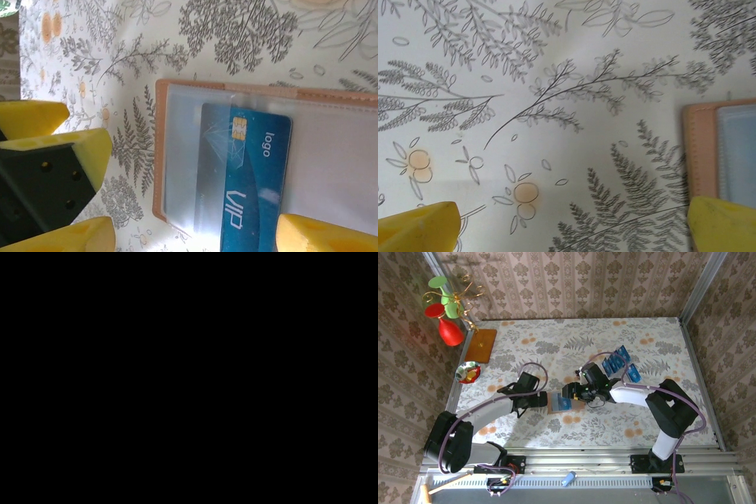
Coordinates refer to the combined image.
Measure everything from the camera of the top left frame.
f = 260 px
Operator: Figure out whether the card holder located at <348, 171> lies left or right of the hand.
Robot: Right.
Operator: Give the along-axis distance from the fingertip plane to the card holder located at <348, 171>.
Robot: 2.0 cm.
